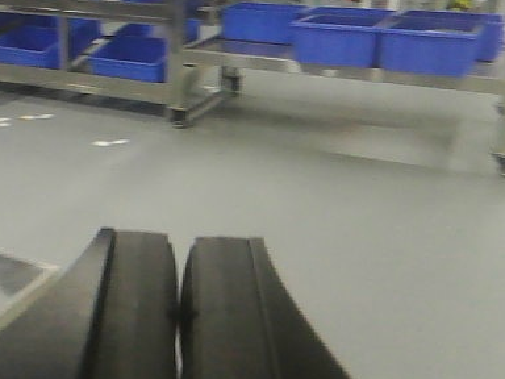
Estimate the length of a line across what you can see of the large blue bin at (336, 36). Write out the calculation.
Real size ≈ 32.2 cm
Endpoints: (293, 35), (377, 38)
Size in the image = sqrt((377 - 293)^2 + (38 - 35)^2) = 84 px
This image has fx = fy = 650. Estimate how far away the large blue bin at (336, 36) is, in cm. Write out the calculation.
Distance = focal length * real size / size in the image = 650 * 32.2 / 84 = 249.2 cm
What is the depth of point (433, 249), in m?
1.964
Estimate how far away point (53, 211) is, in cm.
222.8
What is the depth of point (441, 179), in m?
2.389
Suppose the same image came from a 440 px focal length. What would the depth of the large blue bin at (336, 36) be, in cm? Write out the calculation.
Distance = focal length * real size / size in the image = 440 * 32.2 / 84 = 168.7 cm
